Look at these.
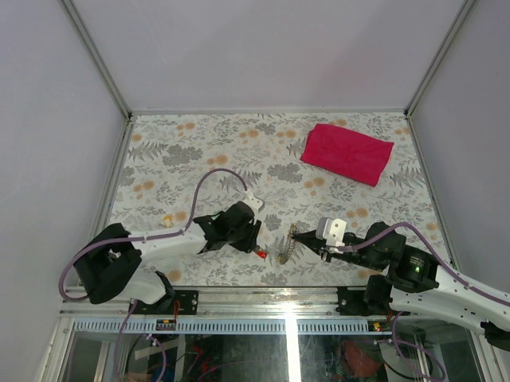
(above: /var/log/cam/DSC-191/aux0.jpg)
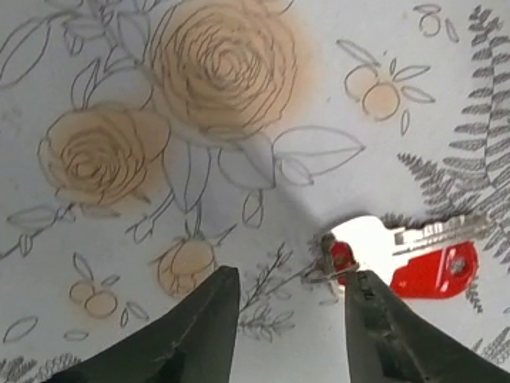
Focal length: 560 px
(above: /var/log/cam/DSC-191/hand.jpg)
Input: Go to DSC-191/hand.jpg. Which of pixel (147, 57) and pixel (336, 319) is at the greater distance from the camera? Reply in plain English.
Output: It's pixel (336, 319).
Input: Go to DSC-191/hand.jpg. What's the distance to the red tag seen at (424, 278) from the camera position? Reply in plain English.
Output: It's about 6.6 inches away.
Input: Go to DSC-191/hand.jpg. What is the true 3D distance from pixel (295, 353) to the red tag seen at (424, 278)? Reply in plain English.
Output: It's about 1.8 inches.
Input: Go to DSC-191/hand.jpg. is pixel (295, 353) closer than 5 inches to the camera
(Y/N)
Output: N
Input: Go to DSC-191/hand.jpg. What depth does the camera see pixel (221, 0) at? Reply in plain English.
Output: 5.6 inches or so.
